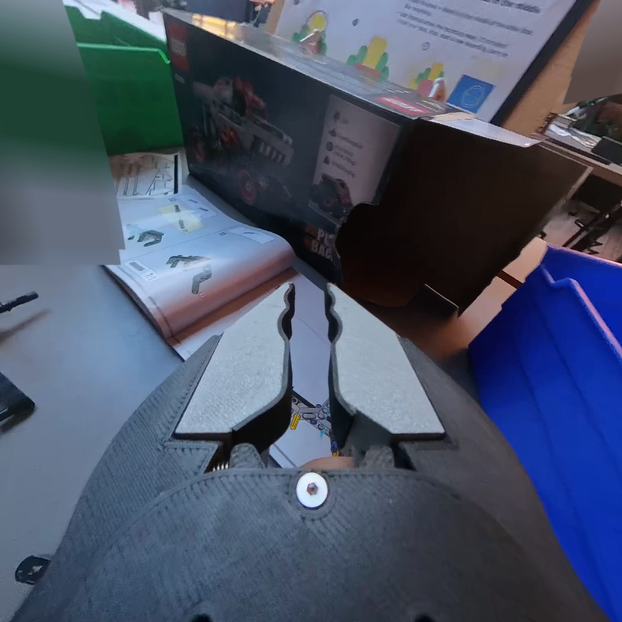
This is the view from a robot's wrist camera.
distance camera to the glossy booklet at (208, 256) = 21.0 cm
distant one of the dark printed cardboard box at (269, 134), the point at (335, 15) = The point at (335, 15)
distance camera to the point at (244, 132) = 23.2 cm
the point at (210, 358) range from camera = 8.5 cm
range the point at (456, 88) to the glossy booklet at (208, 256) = 27.5 cm
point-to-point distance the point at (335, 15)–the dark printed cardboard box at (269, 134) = 20.2 cm
